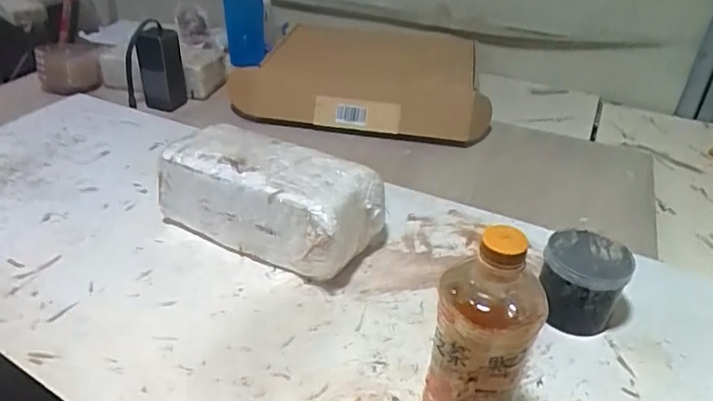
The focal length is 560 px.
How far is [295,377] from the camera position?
0.510 m

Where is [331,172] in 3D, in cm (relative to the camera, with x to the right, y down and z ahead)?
(-2.7, -3.1, 61.9)

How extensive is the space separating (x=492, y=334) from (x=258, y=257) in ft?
1.159

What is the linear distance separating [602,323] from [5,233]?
0.700 m

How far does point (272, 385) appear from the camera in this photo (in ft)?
1.654

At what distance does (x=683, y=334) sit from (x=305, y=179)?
0.432 metres

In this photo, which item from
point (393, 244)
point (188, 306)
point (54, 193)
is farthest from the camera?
point (54, 193)

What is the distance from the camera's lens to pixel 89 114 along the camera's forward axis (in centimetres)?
102.5

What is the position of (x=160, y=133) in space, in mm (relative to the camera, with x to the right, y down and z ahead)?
(-330, -113, 944)

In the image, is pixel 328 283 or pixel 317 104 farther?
pixel 317 104

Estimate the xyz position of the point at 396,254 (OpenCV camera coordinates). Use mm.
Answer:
(48, 65, 676)

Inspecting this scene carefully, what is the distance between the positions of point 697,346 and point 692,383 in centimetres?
6.1

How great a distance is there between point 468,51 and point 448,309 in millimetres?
770

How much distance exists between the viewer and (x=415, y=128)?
40.50 inches

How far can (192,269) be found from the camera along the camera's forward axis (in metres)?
0.646

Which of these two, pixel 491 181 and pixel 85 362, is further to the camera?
pixel 491 181

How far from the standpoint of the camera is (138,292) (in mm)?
603

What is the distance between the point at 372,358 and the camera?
0.534m

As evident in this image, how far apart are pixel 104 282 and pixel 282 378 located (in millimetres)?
241

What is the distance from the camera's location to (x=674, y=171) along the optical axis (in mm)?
888

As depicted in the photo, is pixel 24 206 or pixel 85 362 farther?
pixel 24 206

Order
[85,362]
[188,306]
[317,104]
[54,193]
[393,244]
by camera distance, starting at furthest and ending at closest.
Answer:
[317,104]
[54,193]
[393,244]
[188,306]
[85,362]

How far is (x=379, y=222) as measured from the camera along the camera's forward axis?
2.139ft
